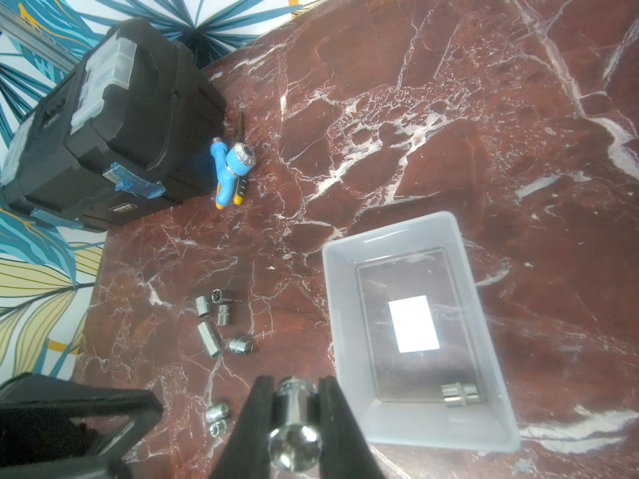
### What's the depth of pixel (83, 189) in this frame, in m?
That's 0.388 m.

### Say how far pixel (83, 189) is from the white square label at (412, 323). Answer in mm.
I get 497 mm.

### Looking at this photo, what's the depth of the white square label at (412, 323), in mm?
I'd estimate 272 mm.

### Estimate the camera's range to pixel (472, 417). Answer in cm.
Looks like 22.4 cm.

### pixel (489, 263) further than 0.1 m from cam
Yes.

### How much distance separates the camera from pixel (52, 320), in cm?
It's 52.3 cm away.

